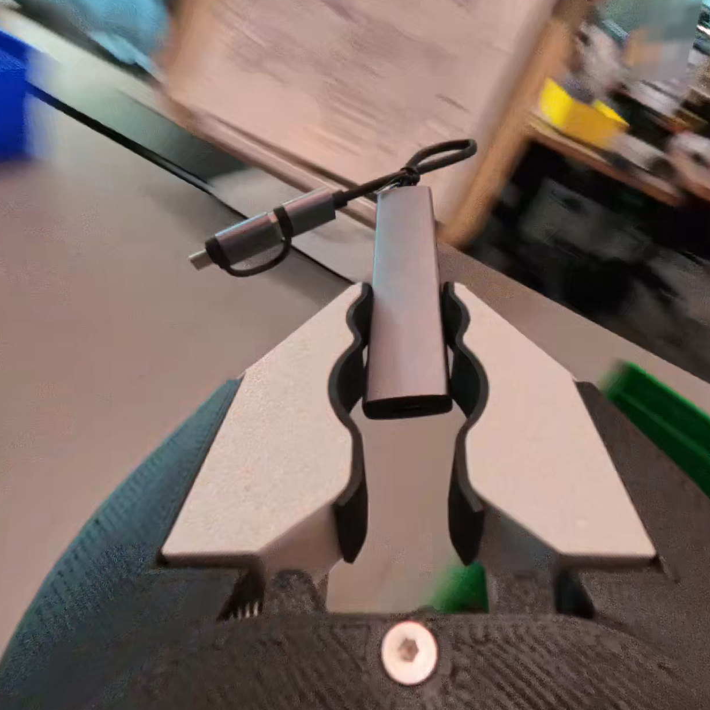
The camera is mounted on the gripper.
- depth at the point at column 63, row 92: 25 inches
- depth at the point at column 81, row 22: 120 inches
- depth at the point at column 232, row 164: 24 inches
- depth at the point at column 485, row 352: 4 inches
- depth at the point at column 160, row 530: 3 inches
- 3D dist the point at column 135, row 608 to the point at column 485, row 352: 3 inches
